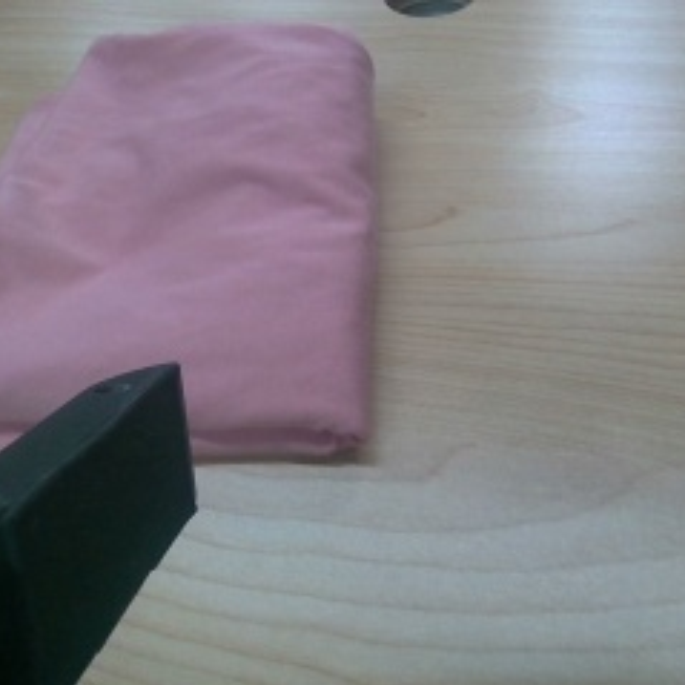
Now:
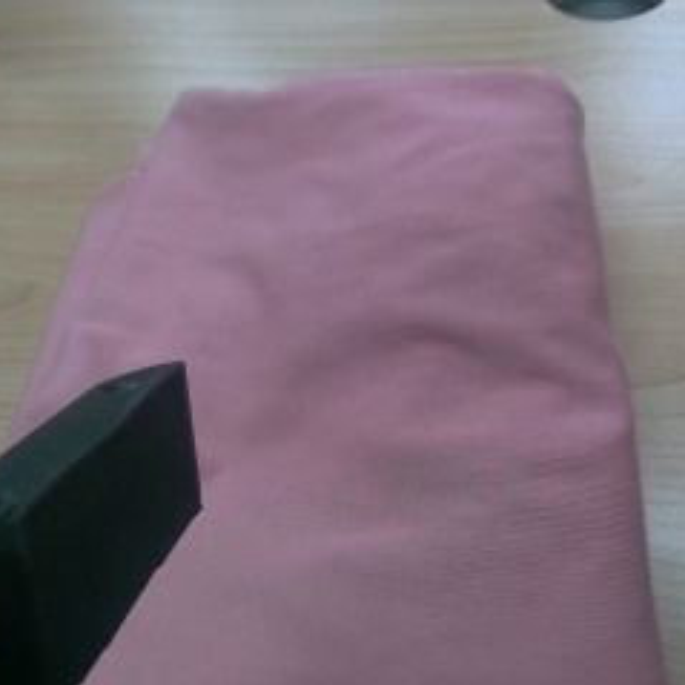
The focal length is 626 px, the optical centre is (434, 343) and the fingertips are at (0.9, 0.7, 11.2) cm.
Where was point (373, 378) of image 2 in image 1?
[208, 205]
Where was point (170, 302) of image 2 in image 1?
[78, 168]
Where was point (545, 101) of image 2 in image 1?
[339, 45]
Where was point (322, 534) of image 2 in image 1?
[165, 288]
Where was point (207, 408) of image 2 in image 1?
[99, 233]
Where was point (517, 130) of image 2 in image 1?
[316, 60]
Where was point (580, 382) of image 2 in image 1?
[337, 205]
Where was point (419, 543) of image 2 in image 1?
[224, 284]
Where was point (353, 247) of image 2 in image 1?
[203, 126]
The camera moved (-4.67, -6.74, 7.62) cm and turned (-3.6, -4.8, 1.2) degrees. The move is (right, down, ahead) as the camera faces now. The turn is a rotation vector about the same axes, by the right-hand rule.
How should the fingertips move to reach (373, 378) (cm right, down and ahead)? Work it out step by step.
Match in image 1: (208, 205)
Lens distortion: small
Without the rotation = (208, 205) rotated by (3.6, 4.8, -1.2) degrees = (260, 172)
Shift in y = 172 − 378 = -206 px
Pixels from centre = 172 − 343 = -171 px
Depth = (focal length × move down − pixels from centre × move ahead) ÷ shift = (626 × (-6.74) − (-171) × 7.62) ÷ (-206) = (-4219.24 − (-1303.02)) ÷ (-206) = -2916.22 ÷ (-206) = 14.2 cm
Right of the camera = (x − centre x) × depth ÷ focal length = (373 − 434) × 14.2 ÷ 626 = -1.4 cm
Down from the camera = (y − centre y) × depth ÷ focal length = (378 − 343) × 14.2 ÷ 626 = 0.8 cm
Offset = (right, down, depth) − fingertips = (-1.4, 0.8, 14.2) − (0.9, 0.7, 11.2) = (-2.3, 0.1, 3.0) cm
Between the fingers? no
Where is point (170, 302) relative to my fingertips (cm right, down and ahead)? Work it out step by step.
Match in image 1: (78, 168)
Lens distortion: small
Without the rotation = (78, 168) rotated by (3.6, 4.8, -1.2) degrees = (135, 140)
Shift in y = 140 − 302 = -162 px
Pixels from centre = 140 − 343 = -203 px
Depth = (focal length × move down − pixels from centre × move ahead) ÷ shift = (626 × (-6.74) − (-203) × 7.62) ÷ (-162) = (-4219.24 − (-1546.86)) ÷ (-162) = -2672.38 ÷ (-162) = 16.5 cm
Right of the camera = (x − centre x) × depth ÷ focal length = (170 − 434) × 16.5 ÷ 626 = -7.0 cm
Down from the camera = (y − centre y) × depth ÷ focal length = (302 − 343) × 16.5 ÷ 626 = -1.1 cm
Offset = (right, down, depth) − fingertips = (-7.0, -1.1, 16.5) − (0.9, 0.7, 11.2) = (-7.9, -1.8, 5.3) cm
Between the fingers? no
